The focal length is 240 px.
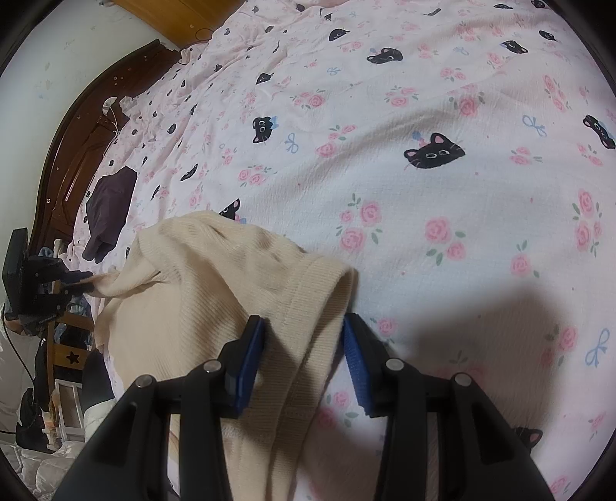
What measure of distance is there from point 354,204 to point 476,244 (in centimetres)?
6.4

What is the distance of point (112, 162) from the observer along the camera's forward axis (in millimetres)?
756

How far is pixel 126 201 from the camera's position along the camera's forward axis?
42.1 cm

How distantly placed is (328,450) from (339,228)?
11.3cm

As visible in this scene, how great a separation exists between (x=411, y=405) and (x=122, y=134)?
1.34 metres

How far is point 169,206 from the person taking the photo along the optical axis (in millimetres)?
262

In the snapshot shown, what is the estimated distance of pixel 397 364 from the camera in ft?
0.25

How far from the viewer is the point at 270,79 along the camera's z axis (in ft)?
0.76

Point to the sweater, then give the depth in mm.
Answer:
(200, 277), 135 mm

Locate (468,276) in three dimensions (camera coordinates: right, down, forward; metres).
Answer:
(0.068, 0.006, 0.080)

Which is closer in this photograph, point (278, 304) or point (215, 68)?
point (278, 304)

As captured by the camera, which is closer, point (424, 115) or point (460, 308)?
point (460, 308)

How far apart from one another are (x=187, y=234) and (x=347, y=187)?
0.12m

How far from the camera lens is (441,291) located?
0.09m

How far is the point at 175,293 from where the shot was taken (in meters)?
0.18

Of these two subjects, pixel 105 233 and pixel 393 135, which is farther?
pixel 105 233

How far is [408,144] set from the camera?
109mm

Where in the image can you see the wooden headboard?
(77, 154)

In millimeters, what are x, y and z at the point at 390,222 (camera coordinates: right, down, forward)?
(42, -18, 105)
